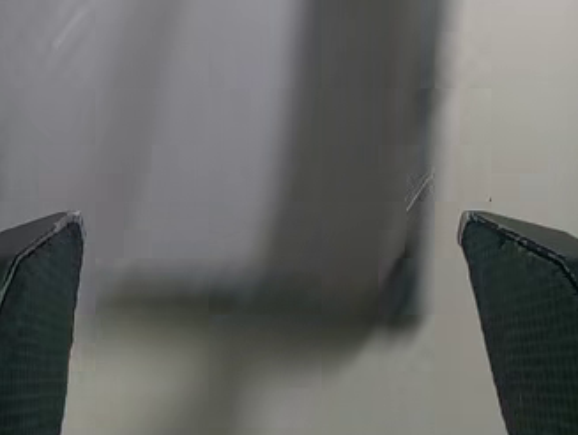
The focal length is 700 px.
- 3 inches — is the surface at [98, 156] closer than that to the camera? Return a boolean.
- false
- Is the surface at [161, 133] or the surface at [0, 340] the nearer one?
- the surface at [0, 340]
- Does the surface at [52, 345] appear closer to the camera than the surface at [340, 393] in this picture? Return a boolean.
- true
